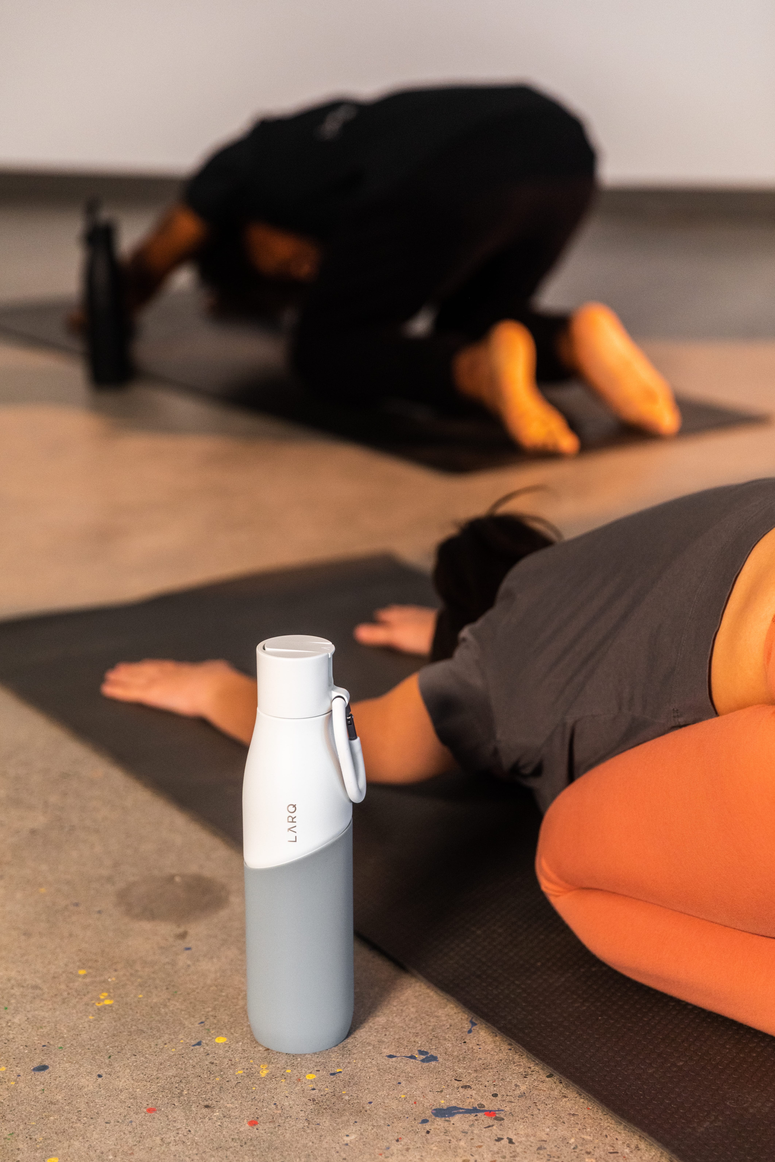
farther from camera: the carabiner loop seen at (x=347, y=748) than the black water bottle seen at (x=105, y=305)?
no
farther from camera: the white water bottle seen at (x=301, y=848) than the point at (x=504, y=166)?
no
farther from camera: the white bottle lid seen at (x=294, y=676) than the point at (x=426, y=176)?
no
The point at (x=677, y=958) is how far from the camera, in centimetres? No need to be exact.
About 117cm.
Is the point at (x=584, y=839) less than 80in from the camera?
yes
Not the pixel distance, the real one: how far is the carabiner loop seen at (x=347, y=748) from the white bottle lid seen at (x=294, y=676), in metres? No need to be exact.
0.06m or so.
